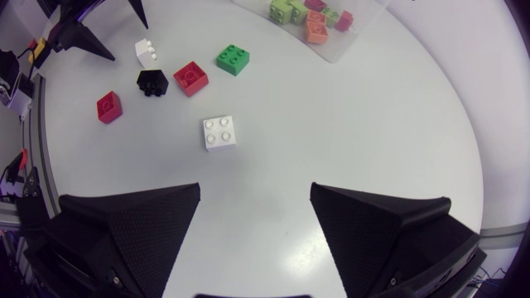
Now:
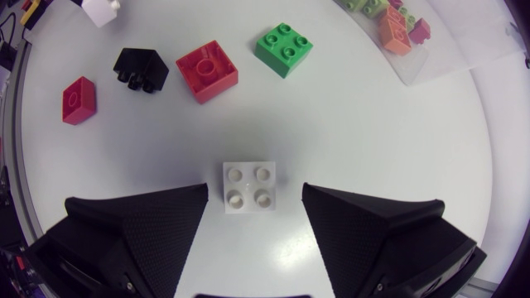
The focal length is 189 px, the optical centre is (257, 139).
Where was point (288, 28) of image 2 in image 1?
[233, 46]
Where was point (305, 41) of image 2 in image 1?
[243, 51]
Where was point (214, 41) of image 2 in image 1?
[193, 61]
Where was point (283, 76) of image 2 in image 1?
[235, 74]
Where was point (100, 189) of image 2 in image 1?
[126, 160]
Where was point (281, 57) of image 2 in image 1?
[230, 63]
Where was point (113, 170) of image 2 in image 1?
[136, 145]
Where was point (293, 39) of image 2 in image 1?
[236, 52]
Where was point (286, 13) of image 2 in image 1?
[235, 37]
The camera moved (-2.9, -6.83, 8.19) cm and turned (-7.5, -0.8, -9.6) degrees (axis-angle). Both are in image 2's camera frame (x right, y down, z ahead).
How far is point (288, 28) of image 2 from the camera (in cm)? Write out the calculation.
Same point in image 1: (233, 46)
Lens distortion: too large to triangulate
Depth by eye: about 12.5 cm
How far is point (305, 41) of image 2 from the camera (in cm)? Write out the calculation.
Same point in image 1: (243, 51)
Lens distortion: too large to triangulate
Depth by eye: about 12.5 cm
